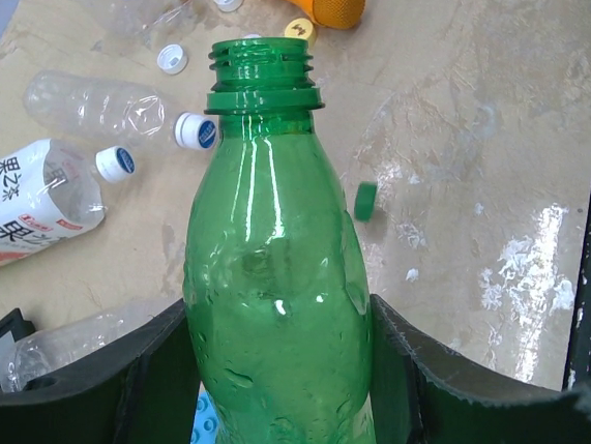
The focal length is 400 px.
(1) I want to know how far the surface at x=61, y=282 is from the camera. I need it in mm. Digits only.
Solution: 398
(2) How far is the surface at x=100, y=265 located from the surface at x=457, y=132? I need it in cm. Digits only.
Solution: 34.4
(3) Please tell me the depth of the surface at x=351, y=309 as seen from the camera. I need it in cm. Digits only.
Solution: 10.7
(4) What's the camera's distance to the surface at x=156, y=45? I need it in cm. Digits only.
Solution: 45.8
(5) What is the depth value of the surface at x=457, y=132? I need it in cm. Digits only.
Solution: 32.1
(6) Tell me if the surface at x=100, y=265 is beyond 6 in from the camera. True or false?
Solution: True
